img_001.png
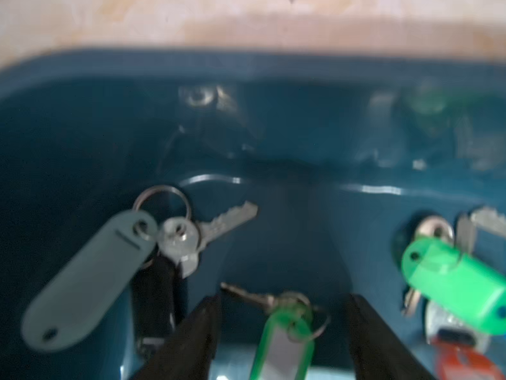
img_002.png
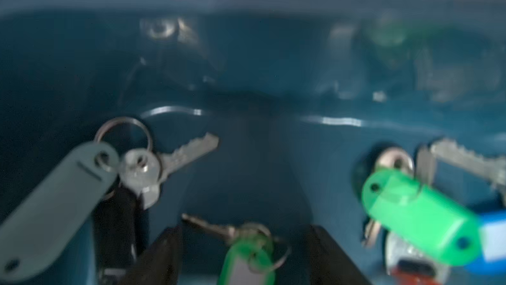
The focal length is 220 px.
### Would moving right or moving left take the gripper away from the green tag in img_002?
left

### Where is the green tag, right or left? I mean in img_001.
right

